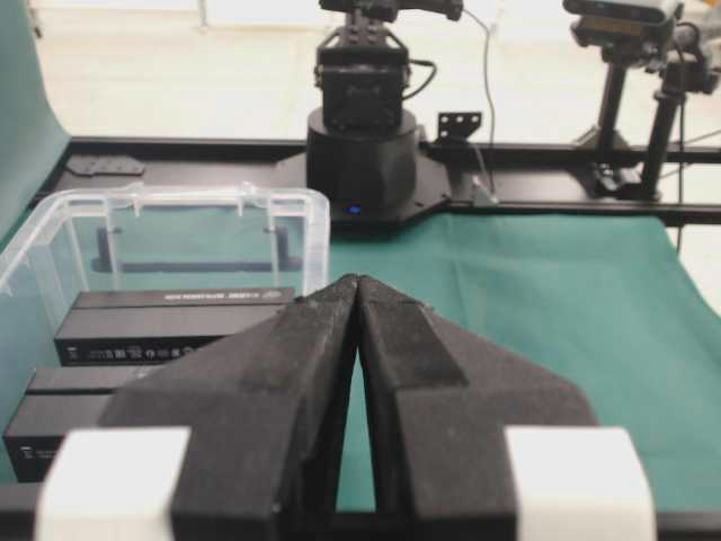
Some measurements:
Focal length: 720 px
1. Seen from the camera, which is farther off, the surface at <631, 174> or the surface at <54, 43>?
the surface at <54, 43>
2. Would the surface at <701, 60> be more than 0.5 meters from the camera in this shot? (Y/N)
Y
3. If you measured from the camera, would the surface at <454, 29> or the surface at <179, 86> be closer?
the surface at <179, 86>
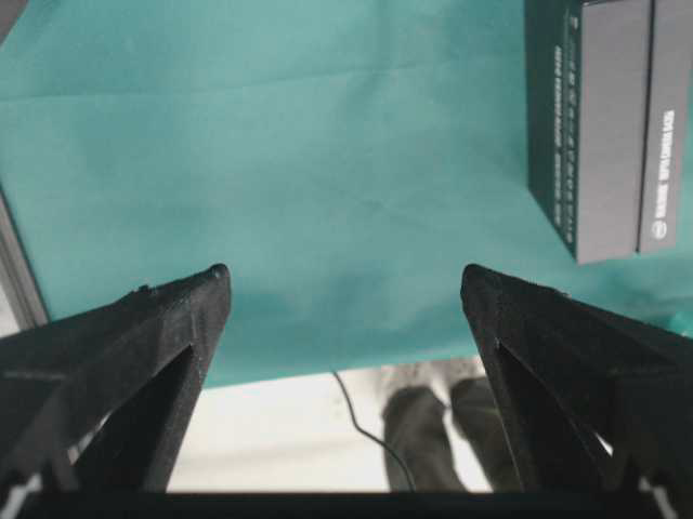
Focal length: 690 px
4. Seen from the camera, which is farther off, the surface at <485, 175> or the surface at <199, 322>?
the surface at <485, 175>
5. Would the surface at <313, 274> be more than 0.3 meters from the camera in this shot? (Y/N)
Y
6. If you measured from the camera, would the surface at <595, 118> or the surface at <248, 307> be closer?
the surface at <595, 118>
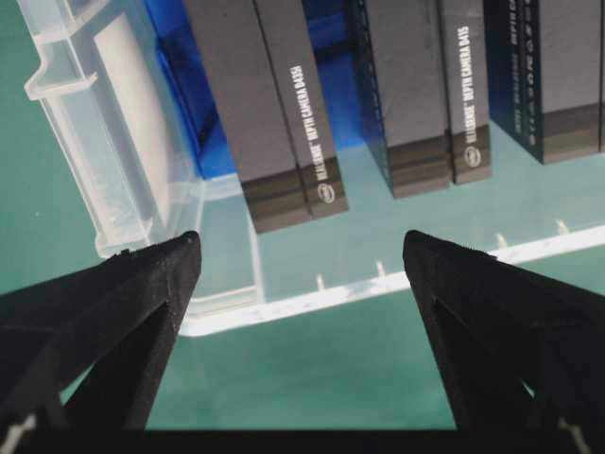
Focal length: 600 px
7. Would the surface at <90, 161> be more than 0.2 meters from the camera in this shot? (Y/N)
Y
8. If you measured from the camera, would the surface at <189, 29> or the surface at <425, 27> be closer?
the surface at <425, 27>
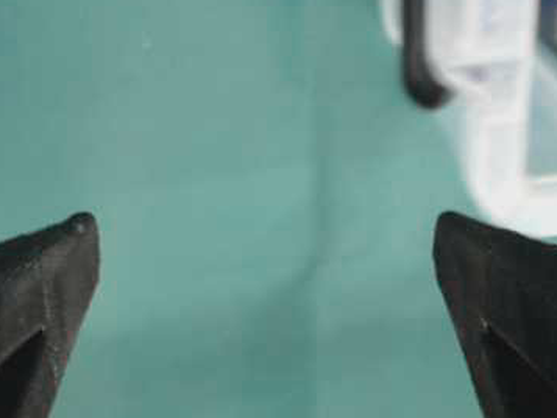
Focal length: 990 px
9. Would the surface at <91, 322> be more than 0.3 meters from the camera in this shot? (Y/N)
Y
10. If you measured from the camera, would the surface at <367, 323> or the surface at <53, 311> be closer?
the surface at <53, 311>
